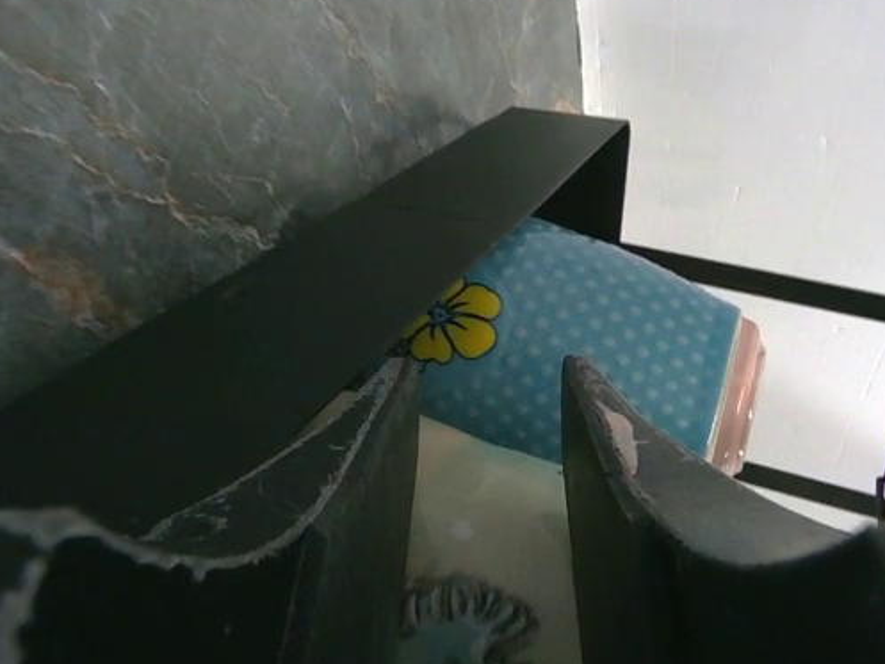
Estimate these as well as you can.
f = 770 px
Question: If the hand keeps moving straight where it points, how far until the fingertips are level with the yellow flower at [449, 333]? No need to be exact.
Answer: 0.04m forward.

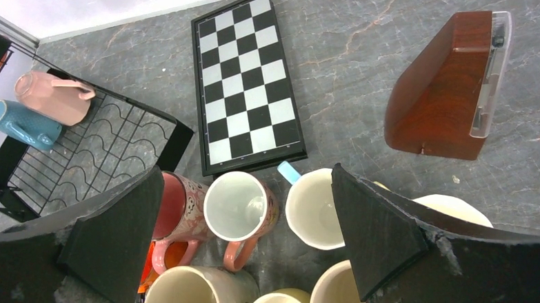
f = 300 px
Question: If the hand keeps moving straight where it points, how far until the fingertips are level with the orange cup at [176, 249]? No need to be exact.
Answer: 0.06m forward.

